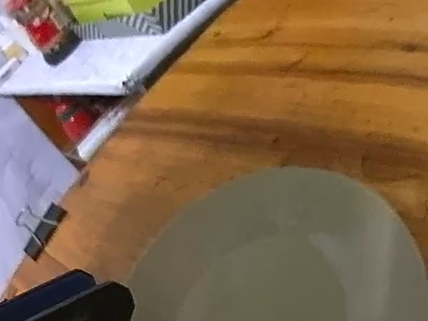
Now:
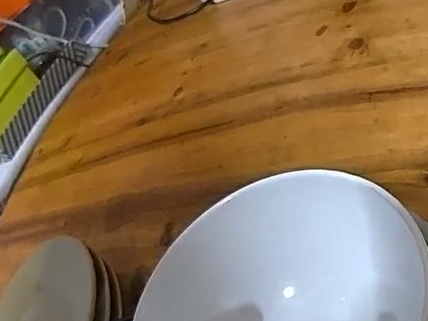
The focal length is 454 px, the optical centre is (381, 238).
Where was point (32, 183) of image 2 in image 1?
[203, 69]
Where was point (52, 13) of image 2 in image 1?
out of view
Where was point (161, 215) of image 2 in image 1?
out of view
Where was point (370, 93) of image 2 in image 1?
out of view
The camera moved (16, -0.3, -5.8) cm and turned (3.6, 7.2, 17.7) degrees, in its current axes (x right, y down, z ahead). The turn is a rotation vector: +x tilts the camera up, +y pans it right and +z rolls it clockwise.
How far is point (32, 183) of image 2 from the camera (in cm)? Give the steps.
Match in image 1: (203, 69)
Lens distortion: too large to triangulate
Depth ~ 39.9 cm
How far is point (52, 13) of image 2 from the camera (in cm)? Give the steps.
Match in image 1: out of view, so can't triangulate
Depth ~ 55.6 cm
